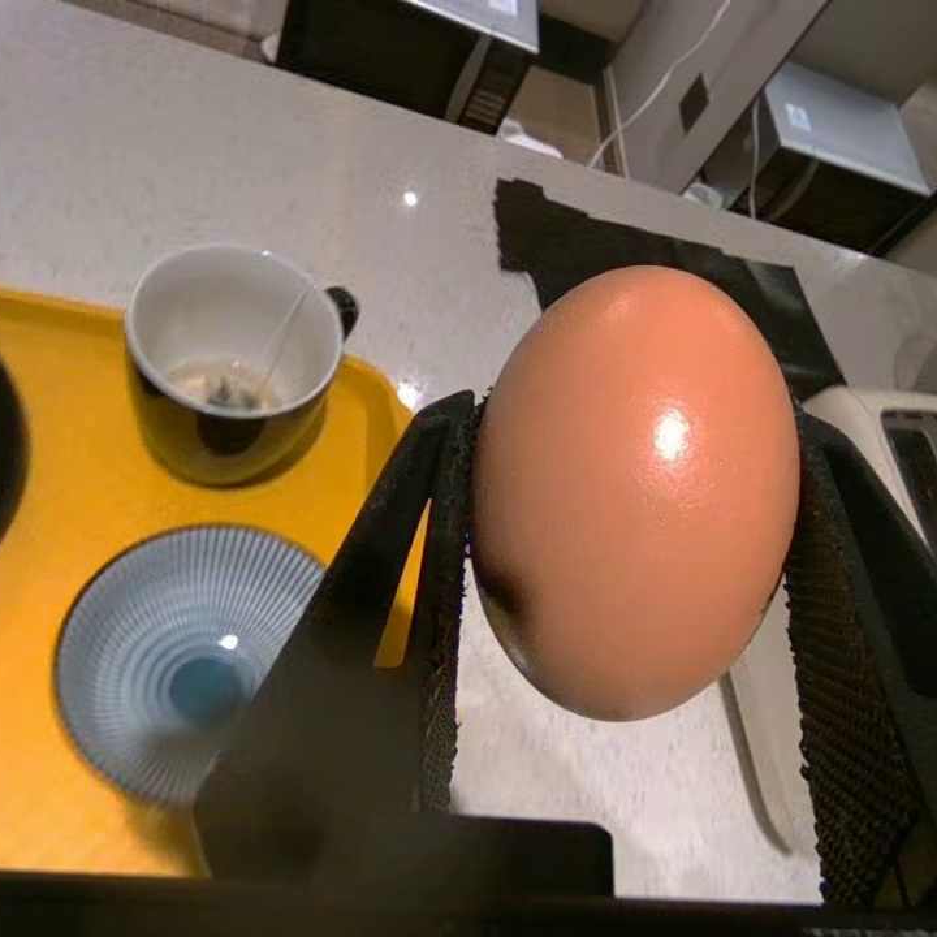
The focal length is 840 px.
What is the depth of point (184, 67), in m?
0.514
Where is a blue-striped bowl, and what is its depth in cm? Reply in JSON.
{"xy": [186, 609], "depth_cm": 33.6}
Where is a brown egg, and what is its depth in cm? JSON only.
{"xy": [638, 431], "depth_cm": 10.0}
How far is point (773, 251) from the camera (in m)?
0.684
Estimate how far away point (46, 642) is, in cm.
33.9
